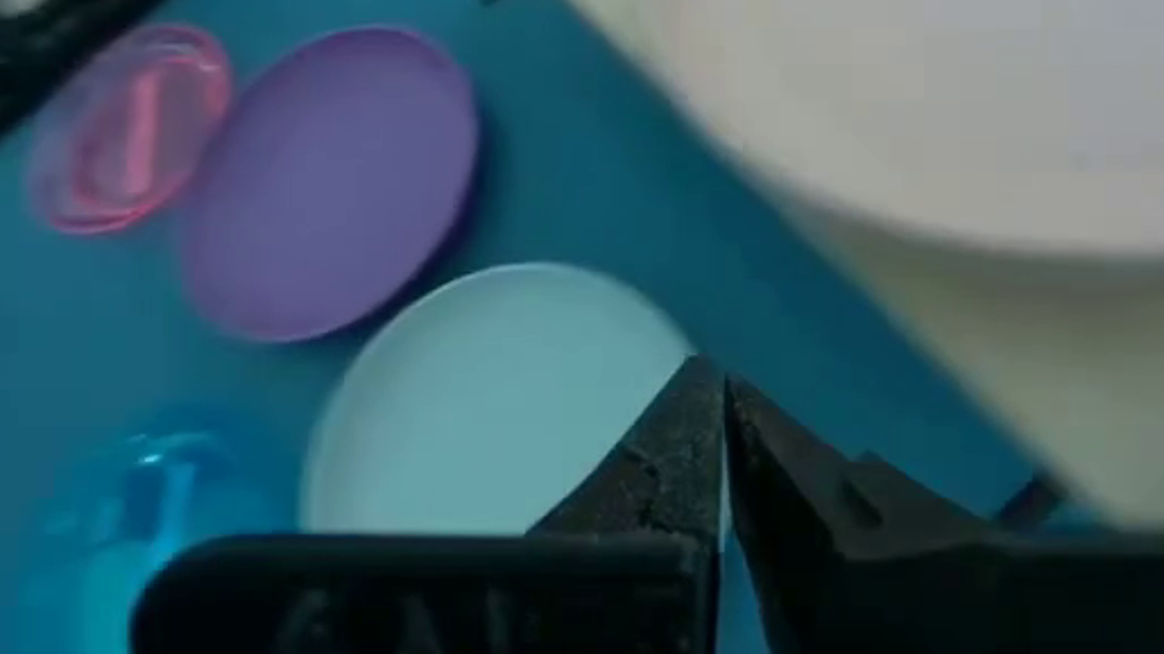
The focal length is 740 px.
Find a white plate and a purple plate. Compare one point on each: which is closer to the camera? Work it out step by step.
White plate: at (494, 390), depth ≈ 35.3 cm
Purple plate: at (334, 177), depth ≈ 42.6 cm
Comparison: 35.3 < 42.6
Answer: white plate
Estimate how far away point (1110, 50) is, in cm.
17.7
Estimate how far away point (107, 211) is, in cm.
48.2
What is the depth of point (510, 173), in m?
0.40
